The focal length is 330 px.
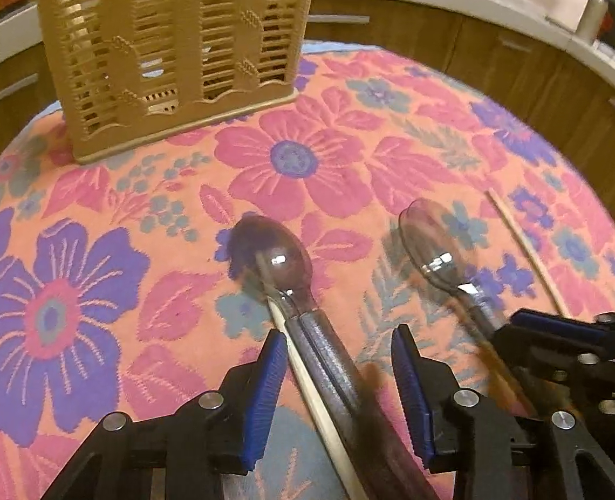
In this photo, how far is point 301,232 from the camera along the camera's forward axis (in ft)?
0.570

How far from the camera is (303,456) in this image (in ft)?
0.362

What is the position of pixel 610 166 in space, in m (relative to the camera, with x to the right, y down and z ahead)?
(0.828, -0.242, 0.607)

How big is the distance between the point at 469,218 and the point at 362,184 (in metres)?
0.074

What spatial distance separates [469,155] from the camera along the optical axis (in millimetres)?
241

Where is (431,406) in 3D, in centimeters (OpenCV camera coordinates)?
(3.0, 3.8, 7.1)

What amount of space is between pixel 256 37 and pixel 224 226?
134 mm

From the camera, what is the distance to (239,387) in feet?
0.286

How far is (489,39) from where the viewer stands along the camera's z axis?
1.728 feet

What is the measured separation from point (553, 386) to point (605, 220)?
0.222m

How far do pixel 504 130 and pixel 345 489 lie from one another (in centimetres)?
34.0

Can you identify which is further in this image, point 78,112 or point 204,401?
point 78,112

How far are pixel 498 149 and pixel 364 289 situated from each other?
0.210m

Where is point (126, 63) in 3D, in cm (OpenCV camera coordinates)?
(-11.3, -11.3, 15.7)

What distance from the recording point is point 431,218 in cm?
17.9

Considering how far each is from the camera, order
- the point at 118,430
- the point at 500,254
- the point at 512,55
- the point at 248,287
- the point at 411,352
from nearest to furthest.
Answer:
the point at 118,430
the point at 411,352
the point at 248,287
the point at 500,254
the point at 512,55

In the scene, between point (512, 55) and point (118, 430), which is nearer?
point (118, 430)

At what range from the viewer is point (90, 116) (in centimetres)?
17.1

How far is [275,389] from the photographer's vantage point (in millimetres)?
102

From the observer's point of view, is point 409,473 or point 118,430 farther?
point 409,473

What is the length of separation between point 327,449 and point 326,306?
64 millimetres

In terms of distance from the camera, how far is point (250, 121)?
230mm

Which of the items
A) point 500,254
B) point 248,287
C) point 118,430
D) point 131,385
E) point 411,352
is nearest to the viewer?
point 118,430
